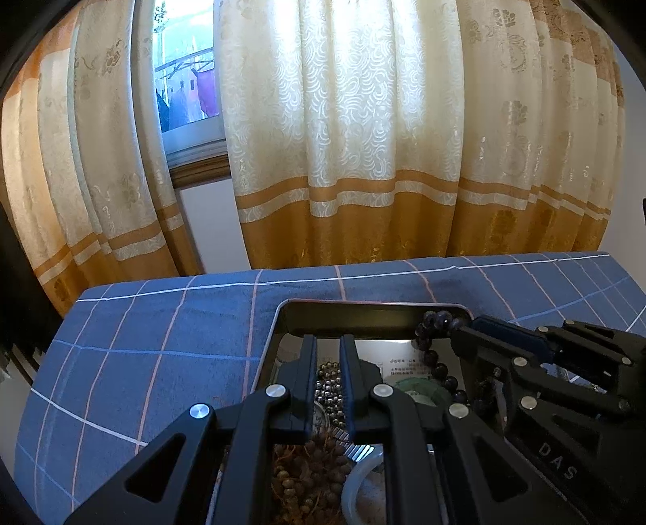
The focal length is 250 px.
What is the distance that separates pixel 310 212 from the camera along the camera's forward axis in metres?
0.539

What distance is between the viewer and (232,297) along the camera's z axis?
9.82 inches

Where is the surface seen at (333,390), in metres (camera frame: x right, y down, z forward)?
(0.005, 0.078, 0.163)

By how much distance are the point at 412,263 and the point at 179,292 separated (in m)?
0.281

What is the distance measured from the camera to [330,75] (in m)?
0.360

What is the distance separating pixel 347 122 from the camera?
0.447 meters

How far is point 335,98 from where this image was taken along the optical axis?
0.403 m

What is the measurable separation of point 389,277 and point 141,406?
0.276m

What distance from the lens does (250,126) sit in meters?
0.422

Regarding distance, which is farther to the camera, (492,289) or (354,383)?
(492,289)

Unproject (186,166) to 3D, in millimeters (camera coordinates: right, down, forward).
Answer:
(-365, -292, 529)

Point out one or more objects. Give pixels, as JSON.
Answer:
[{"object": "wood-silled window", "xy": [186, 101]}]

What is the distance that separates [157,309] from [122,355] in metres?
0.072

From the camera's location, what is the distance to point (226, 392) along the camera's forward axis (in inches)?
6.56

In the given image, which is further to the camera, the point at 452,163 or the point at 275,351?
the point at 452,163

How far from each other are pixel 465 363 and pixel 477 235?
0.625 metres

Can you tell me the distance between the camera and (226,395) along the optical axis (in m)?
0.164

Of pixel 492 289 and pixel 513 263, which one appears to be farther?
pixel 513 263
